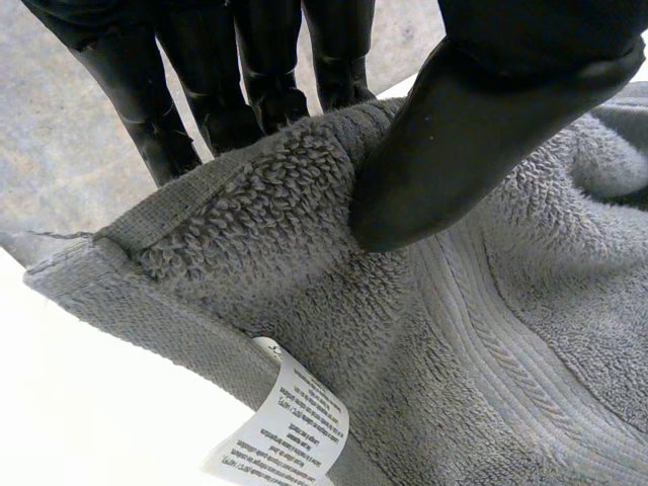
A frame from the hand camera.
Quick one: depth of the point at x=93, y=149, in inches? 24.0 in
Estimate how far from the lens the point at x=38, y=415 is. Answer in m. 0.397 m
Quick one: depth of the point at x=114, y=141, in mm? 618 mm
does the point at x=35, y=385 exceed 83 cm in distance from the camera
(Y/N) N
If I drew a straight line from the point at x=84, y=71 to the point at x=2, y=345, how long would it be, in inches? 15.2 in
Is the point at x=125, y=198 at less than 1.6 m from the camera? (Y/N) Y
